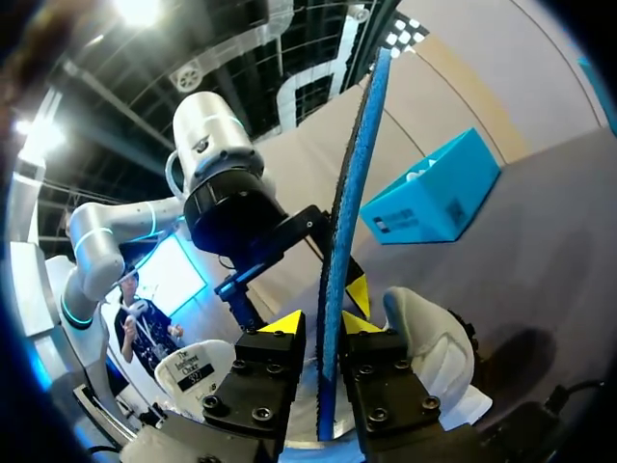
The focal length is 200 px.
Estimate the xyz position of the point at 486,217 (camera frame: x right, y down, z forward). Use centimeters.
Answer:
(31.1, -3.7, 29.1)

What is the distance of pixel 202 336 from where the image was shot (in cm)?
163.2

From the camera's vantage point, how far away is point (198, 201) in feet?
0.391

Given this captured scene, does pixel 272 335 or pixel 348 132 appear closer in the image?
pixel 272 335

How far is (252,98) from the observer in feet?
12.343

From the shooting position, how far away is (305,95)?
444.2cm

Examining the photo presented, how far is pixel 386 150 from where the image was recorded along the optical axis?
1.754m

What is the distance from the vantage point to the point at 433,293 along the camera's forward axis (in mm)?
259

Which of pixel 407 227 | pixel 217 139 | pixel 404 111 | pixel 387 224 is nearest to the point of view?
pixel 217 139

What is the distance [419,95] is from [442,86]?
1.038ft

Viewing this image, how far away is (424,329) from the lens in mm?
90

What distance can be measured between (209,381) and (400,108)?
2.219 metres

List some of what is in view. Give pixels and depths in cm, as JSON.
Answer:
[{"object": "white shoe", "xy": [431, 352], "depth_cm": 8.3}, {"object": "insole", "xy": [354, 183], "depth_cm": 6.3}]

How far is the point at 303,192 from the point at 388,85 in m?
1.438

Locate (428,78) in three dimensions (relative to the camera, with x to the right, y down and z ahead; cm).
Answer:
(108.7, -162.2, 138.3)

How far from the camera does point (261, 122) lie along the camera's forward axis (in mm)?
4575

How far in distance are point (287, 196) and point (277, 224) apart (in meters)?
1.541

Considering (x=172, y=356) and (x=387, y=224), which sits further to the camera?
(x=387, y=224)
